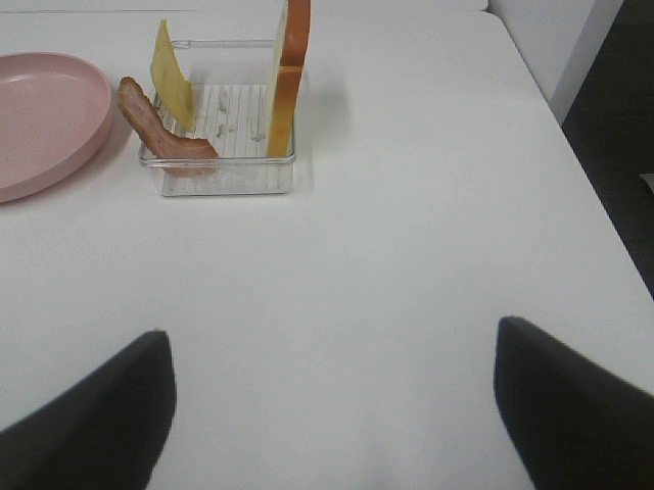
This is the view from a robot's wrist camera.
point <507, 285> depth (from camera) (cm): 41.6
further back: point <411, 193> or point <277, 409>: point <411, 193>
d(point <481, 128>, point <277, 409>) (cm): 36.0
